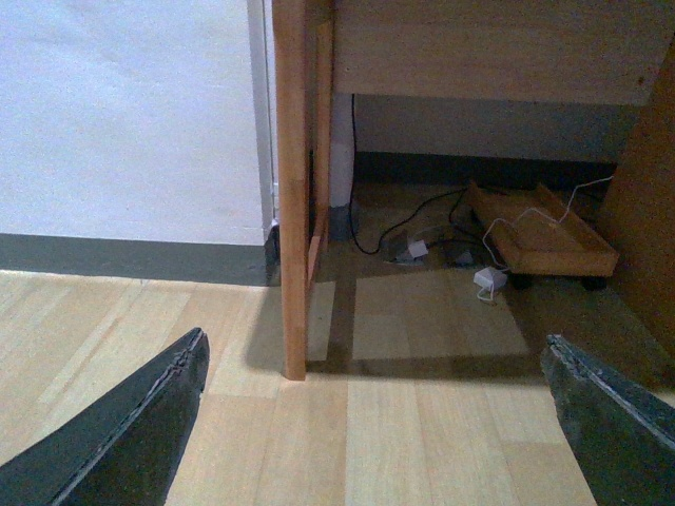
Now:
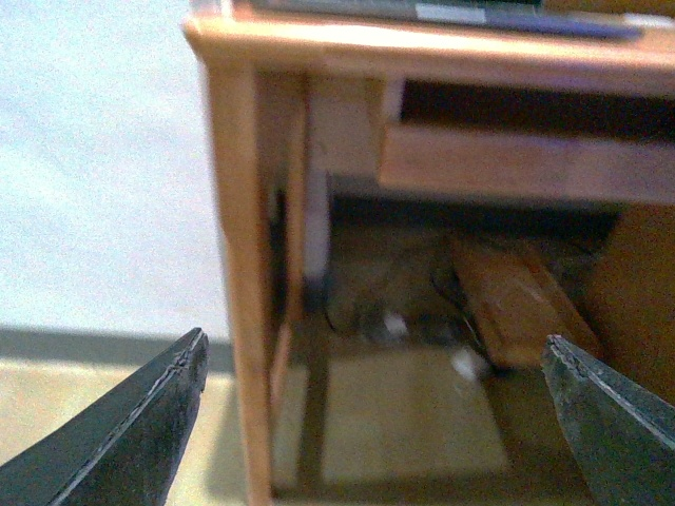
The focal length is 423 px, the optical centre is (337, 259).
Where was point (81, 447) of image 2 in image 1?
on the gripper
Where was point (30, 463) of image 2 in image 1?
on the gripper
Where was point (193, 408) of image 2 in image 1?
on the gripper
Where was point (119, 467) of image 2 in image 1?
on the gripper
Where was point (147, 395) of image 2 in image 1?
on the gripper
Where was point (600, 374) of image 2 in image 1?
on the gripper
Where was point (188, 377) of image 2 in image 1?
on the gripper
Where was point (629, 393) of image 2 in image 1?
on the gripper
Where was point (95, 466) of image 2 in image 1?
on the gripper
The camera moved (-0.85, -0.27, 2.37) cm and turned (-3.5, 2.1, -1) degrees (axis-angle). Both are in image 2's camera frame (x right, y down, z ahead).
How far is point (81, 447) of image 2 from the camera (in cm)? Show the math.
Same point in image 1: it moves with the camera, so can't triangulate
Depth by eye ≈ 6.3 cm
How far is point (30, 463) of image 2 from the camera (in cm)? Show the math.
Same point in image 1: it moves with the camera, so can't triangulate
Depth by eye ≈ 6.0 cm
